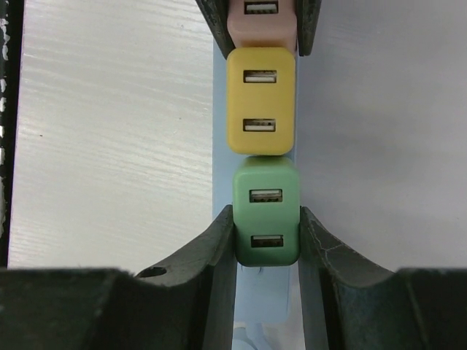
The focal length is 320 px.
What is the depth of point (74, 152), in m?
0.205
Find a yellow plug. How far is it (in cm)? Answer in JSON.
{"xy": [260, 65], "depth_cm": 11.4}
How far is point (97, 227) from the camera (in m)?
0.213
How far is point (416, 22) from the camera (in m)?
0.182
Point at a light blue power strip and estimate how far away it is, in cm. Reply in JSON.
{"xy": [263, 282], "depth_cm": 16.2}
